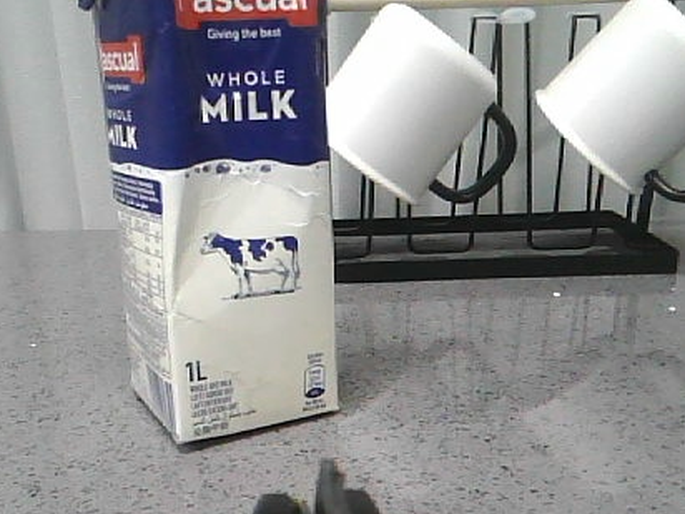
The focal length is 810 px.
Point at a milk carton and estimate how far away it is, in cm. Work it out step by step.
Position in the image: (221, 215)
Edge pixels: (118, 221), (331, 215)
Apparent span = √((331 − 118)² + (221 − 215)²) = 213 px
Real span ≈ 8.8 cm
Depth = focal length × real span / apparent span = 810 × 8.8 / 213 = 33.5 cm
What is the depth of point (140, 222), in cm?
31.8
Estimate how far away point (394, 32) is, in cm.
47.0
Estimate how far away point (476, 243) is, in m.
0.614
